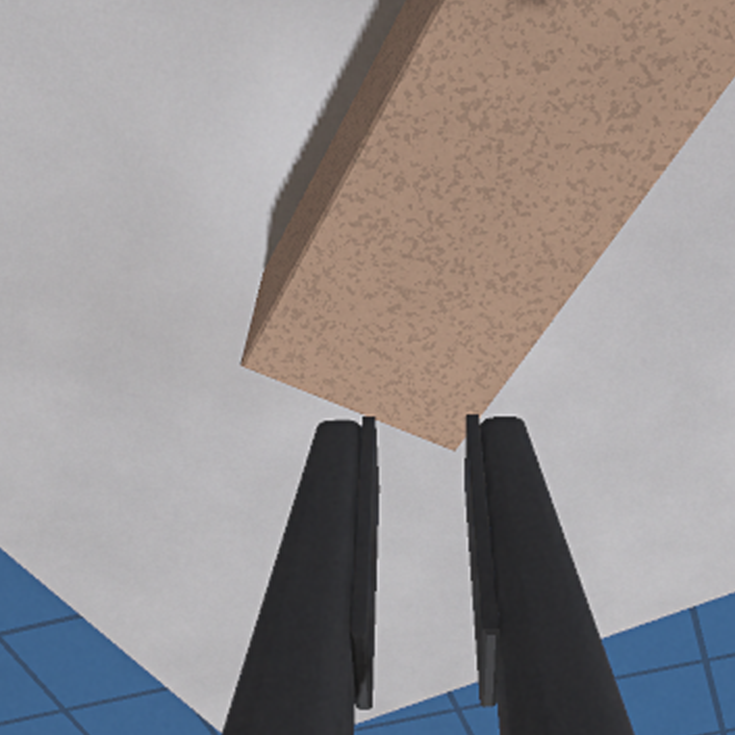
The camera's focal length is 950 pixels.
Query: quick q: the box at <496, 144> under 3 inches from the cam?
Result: No
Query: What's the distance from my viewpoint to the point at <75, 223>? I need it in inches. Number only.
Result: 9.5
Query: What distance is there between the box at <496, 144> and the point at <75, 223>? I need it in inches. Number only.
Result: 4.5
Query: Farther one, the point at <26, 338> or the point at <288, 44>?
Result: point at <26, 338>
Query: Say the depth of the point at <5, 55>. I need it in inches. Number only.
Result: 8.4
